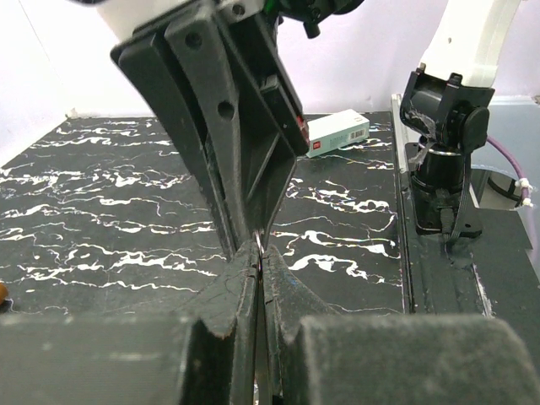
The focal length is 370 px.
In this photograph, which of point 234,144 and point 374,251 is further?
point 374,251

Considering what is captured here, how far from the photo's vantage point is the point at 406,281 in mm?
372

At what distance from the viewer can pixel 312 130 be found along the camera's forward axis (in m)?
0.59

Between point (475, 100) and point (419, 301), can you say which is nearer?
point (419, 301)

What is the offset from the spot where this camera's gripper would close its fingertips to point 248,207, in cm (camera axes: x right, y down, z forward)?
(-0.7, -1.6, 3.4)

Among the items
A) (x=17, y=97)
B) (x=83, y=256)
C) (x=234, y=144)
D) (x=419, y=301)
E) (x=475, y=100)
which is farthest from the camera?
(x=17, y=97)

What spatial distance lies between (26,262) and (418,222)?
48.8cm

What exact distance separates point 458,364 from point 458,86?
0.41 meters

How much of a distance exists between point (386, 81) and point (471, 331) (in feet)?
2.41

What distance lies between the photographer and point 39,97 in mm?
778

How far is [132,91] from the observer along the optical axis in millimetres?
808

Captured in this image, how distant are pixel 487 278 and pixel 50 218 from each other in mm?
565

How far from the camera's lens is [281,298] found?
0.09 metres

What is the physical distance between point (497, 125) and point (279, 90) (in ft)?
1.80

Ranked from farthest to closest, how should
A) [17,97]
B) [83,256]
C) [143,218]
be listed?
[17,97] > [143,218] > [83,256]

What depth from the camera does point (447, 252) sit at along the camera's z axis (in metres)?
0.40

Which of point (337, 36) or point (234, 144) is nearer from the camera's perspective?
point (234, 144)

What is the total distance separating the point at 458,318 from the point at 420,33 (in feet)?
2.36

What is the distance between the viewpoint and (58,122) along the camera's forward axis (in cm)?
81.8

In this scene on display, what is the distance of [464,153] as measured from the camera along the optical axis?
415 mm

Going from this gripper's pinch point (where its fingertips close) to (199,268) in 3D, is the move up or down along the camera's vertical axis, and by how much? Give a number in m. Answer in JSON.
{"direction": "down", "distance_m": 0.057}

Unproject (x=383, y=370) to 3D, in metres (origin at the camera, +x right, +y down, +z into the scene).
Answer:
(0.009, 0.014, 0.030)

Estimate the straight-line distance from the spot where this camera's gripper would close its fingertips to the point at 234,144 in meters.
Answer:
0.05

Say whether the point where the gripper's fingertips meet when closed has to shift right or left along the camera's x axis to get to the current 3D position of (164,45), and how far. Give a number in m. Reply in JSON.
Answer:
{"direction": "left", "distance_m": 0.044}

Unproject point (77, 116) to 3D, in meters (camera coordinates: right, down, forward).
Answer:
(-0.447, -0.200, 0.837)

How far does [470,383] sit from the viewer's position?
0.097 ft

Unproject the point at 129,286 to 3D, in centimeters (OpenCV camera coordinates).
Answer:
(-15.7, 9.4, 40.5)
